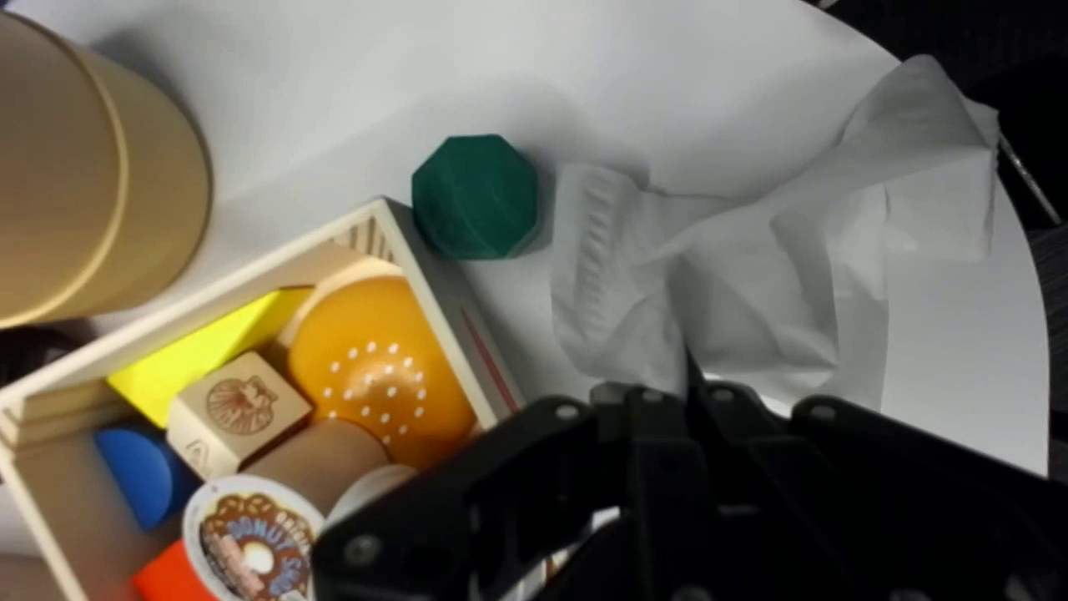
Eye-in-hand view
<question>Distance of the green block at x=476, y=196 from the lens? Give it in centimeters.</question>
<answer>Depth: 17.3 centimeters.</answer>
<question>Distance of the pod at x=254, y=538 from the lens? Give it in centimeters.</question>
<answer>Depth: 16.4 centimeters.</answer>
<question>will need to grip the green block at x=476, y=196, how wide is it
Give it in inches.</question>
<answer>1.5 inches</answer>
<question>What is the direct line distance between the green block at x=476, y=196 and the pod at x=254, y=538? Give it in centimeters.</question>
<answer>It comes to 11.1 centimeters.</answer>
